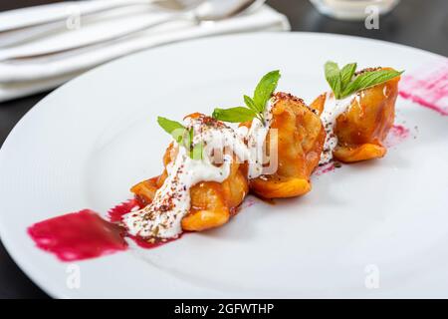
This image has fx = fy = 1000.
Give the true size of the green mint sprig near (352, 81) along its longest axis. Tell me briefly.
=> Estimated 42 millimeters.
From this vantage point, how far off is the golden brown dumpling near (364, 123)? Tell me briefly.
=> 543 millimeters from the camera.
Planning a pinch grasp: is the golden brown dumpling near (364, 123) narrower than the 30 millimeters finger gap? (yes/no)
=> No
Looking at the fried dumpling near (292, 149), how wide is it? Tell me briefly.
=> 42 millimeters or so.
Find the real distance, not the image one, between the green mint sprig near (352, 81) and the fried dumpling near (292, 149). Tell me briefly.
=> approx 61 millimeters
